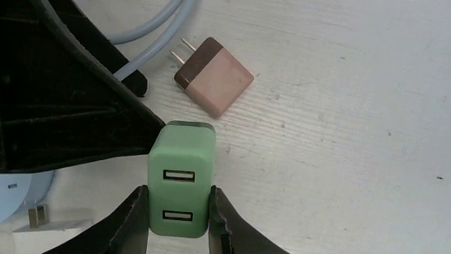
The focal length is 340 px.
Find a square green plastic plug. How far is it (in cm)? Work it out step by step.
Position in the image: (182, 152)
Edge pixels: (148, 176), (211, 181)
Apparent span = √((211 − 148)² + (181 − 176)²) = 63 px
Real span ≈ 2.5 cm
Distance = focal length × real span ÷ apparent span = 340 × 2.5 ÷ 63 = 13.5 cm
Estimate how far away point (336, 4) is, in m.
0.261
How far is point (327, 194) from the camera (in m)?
0.266
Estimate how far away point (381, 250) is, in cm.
26.5
